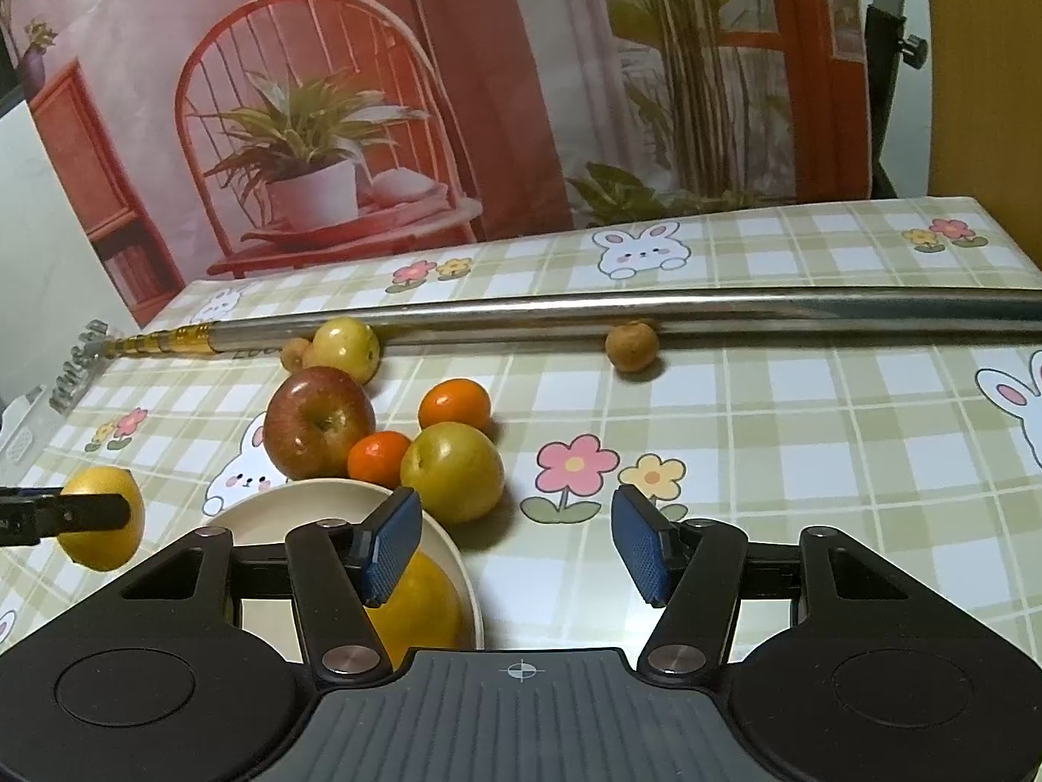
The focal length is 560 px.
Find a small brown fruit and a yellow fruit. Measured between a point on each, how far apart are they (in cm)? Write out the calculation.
Small brown fruit: pixel (633, 346), depth ~ 30.6 cm
Yellow fruit: pixel (452, 463), depth ~ 24.4 cm
Difference across the image ~ 10.8 cm
Depth difference = 30.6 - 24.4 = 6.2 cm
Straight-line distance = sqrt(difference across the image**2 + depth difference**2) = sqrt(10.8**2 + 6.2**2) = 12.5 cm
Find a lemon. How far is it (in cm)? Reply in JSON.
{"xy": [423, 610], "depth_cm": 17.6}
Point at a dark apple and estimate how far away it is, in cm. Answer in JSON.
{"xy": [320, 412], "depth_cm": 28.3}
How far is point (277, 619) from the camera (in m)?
0.225
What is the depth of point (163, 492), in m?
0.339
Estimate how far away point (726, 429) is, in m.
0.268
